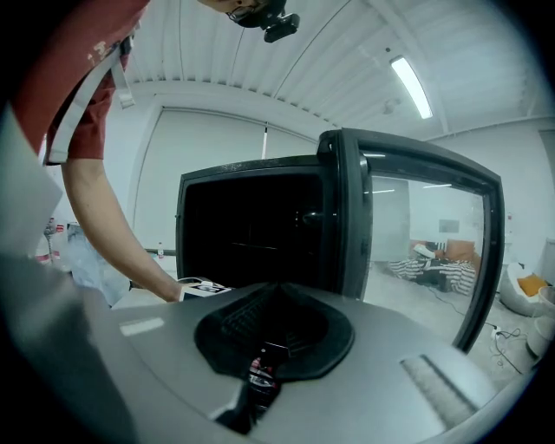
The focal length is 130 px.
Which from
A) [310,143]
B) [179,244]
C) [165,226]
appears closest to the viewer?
[179,244]

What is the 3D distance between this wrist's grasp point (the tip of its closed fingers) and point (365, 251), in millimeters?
102

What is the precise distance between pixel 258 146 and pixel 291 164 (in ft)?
6.649

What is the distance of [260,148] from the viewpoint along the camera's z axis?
1.911 meters

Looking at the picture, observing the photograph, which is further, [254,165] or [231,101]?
[231,101]

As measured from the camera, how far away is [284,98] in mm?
1659

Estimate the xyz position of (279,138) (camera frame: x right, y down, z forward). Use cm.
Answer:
(0.5, -139.6, 203.8)

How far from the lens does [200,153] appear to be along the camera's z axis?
60.81 inches

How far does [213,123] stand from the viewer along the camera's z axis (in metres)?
1.594

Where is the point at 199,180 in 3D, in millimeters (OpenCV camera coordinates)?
(-183, -88, 264)

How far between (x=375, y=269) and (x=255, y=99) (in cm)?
240.9

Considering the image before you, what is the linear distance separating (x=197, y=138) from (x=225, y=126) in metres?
0.462

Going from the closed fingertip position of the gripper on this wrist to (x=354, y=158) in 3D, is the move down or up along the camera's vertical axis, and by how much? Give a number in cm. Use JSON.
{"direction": "up", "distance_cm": 11.5}

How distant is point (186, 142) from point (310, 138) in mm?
2162

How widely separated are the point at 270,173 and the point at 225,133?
2.068 metres

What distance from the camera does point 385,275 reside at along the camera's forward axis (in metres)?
0.133

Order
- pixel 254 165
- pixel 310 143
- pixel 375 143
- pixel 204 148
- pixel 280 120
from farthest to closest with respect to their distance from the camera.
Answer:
pixel 310 143 > pixel 280 120 > pixel 204 148 > pixel 254 165 > pixel 375 143

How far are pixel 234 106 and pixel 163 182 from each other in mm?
1505

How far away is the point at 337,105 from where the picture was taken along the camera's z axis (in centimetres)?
167.3

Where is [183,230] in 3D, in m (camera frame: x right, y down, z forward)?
(-0.235, 0.027, 0.278)

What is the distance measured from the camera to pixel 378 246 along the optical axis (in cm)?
13.7

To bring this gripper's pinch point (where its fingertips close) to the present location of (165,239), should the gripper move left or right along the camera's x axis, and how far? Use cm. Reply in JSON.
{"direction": "left", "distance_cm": 147.0}

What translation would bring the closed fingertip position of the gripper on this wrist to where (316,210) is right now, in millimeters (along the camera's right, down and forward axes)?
(74, -69, 122)

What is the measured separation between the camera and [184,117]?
55.00 inches

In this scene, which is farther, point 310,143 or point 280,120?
point 310,143

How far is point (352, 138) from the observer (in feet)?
0.380

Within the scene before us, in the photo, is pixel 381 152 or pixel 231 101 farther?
pixel 231 101
